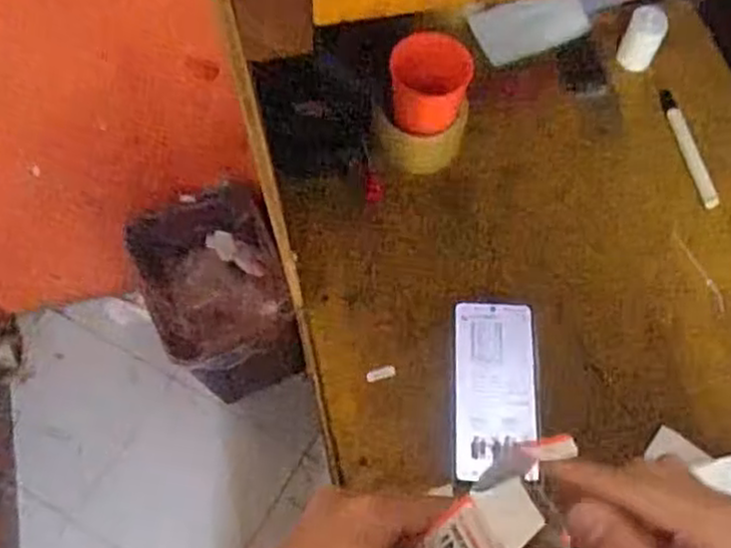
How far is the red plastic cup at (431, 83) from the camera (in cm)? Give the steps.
Edge pixels: (431, 31), (431, 136)
Actual span ≈ 9.6 cm
Span in the image = 136 − 31 = 105 px
Focal length ≈ 760 px
Distance from the camera = focal length × actual span / span in the image = 760 × 9.6 / 105 = 69.5 cm
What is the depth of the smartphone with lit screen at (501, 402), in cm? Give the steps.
Edge pixels: (476, 302), (476, 481)
Actual span ≈ 15.7 cm
Span in the image = 481 − 302 = 179 px
Distance from the camera = focal length × actual span / span in the image = 760 × 15.7 / 179 = 66.7 cm
